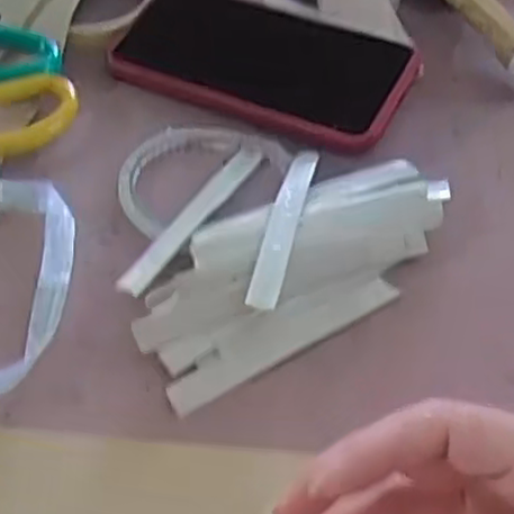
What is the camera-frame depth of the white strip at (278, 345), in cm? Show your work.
Edges: (167, 397), (381, 278)
True span across the view ≈ 10.5 cm
Span in the image = sqrt((381 - 167)^2 + (397 - 278)^2) = 245 px
Focal length ≈ 830 px
Distance = focal length * true span / span in the image = 830 * 10.5 / 245 = 35.6 cm
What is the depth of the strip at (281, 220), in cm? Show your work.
Edges: (305, 150), (258, 310)
True span across the view ≈ 7.6 cm
Span in the image = sqrt((305 - 258)^2 + (310 - 150)^2) = 167 px
Distance = focal length * true span / span in the image = 830 * 7.6 / 167 = 37.8 cm
